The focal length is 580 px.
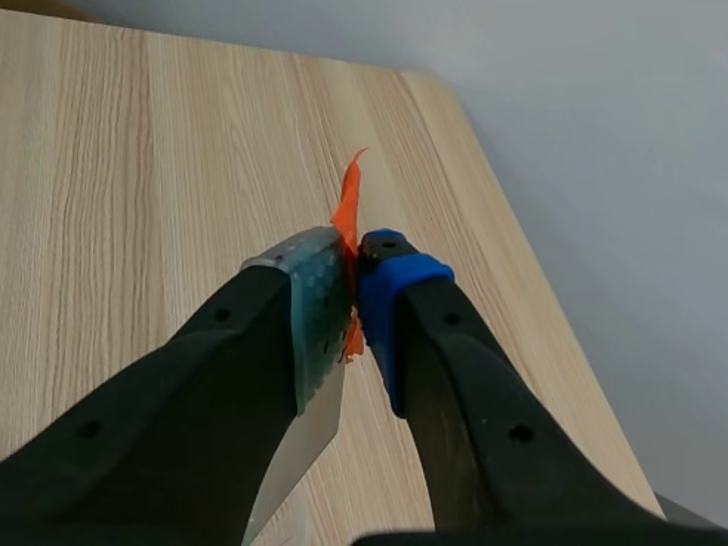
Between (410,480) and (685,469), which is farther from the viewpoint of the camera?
(685,469)

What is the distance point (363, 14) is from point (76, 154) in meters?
0.428

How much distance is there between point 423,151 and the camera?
68.9cm

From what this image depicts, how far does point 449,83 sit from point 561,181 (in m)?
0.221

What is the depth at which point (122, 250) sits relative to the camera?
0.487 metres

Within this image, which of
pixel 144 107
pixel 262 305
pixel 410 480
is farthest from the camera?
pixel 144 107

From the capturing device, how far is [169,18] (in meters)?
0.881

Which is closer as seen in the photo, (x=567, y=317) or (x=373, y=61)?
(x=373, y=61)

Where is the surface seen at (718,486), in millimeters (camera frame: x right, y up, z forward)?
(749, -453, 1187)

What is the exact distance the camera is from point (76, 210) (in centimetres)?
49.4

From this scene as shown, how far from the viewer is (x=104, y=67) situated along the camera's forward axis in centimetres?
59.8

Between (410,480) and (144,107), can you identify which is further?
(144,107)

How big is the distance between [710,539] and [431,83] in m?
0.791

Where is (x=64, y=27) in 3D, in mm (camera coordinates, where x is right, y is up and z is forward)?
(-314, 258, 611)

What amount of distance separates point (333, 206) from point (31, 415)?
0.311 metres

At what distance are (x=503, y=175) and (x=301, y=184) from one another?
0.391 metres

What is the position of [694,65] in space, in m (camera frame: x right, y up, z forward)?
(0.402, 0.252, 0.658)

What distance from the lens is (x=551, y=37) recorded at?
70.1 centimetres

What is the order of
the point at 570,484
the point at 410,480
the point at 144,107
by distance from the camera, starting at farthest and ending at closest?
the point at 144,107 > the point at 410,480 > the point at 570,484

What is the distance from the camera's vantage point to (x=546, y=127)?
787mm

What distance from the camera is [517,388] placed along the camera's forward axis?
0.239 feet

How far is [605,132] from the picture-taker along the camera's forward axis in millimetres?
757
